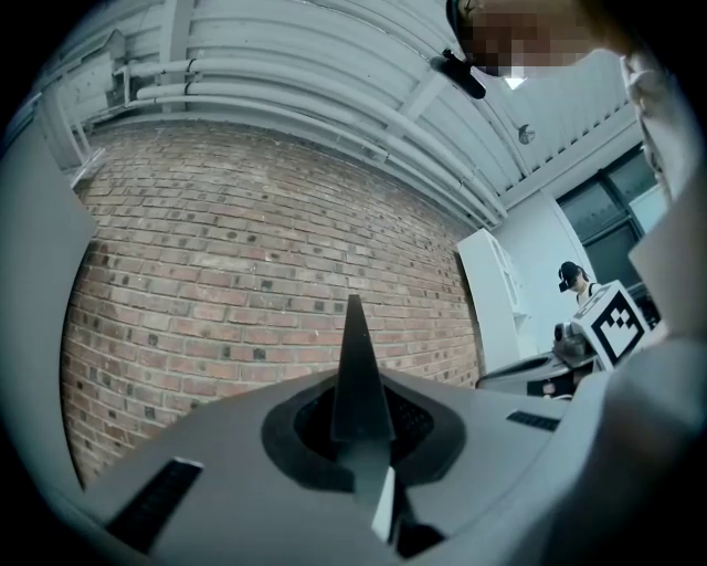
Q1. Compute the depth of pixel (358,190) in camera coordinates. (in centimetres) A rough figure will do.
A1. Around 100 centimetres.

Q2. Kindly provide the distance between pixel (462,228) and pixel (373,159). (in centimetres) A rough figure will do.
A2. Around 128 centimetres.

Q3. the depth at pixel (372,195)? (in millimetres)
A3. Around 1055 millimetres.

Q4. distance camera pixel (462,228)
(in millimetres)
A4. Around 1721 millimetres.

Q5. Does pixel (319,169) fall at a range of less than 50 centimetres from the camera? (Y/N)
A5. N.

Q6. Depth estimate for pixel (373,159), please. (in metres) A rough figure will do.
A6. Around 1.27 metres.

